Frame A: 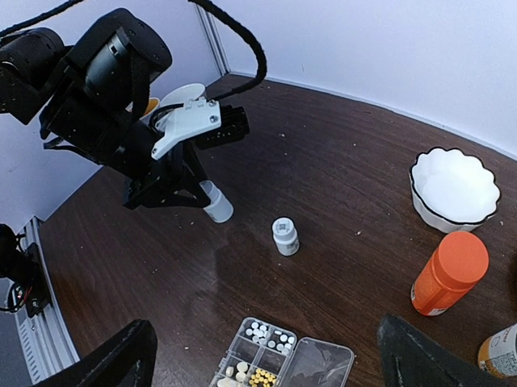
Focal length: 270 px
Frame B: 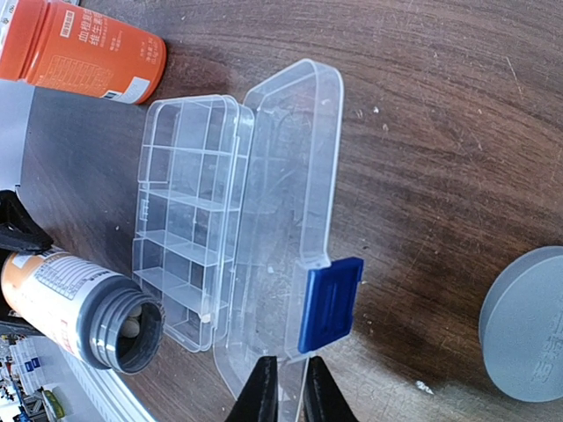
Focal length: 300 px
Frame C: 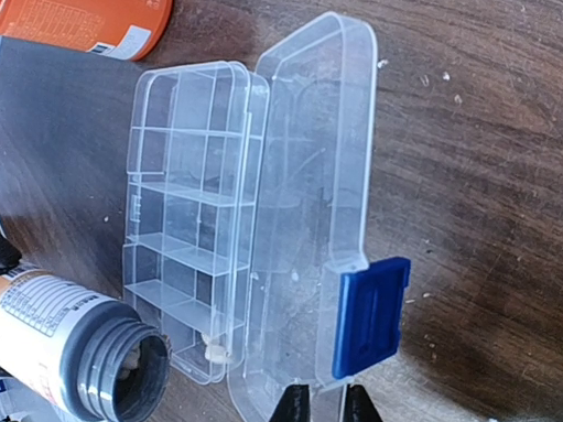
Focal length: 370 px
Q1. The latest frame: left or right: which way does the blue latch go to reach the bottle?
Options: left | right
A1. left

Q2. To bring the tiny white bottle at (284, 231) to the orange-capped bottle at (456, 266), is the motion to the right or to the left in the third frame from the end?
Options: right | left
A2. right

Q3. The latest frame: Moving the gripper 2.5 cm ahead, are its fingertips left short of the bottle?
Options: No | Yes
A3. No

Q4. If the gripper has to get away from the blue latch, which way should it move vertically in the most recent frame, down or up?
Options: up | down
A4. down

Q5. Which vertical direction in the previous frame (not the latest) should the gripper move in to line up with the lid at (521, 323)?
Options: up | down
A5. up

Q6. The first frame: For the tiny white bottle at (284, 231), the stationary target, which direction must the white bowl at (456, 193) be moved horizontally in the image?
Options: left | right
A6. left

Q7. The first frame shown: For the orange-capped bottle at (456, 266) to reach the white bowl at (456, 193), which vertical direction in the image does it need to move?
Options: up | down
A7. up

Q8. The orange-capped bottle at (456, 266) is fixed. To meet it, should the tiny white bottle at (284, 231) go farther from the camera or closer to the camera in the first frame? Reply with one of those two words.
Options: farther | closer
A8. closer

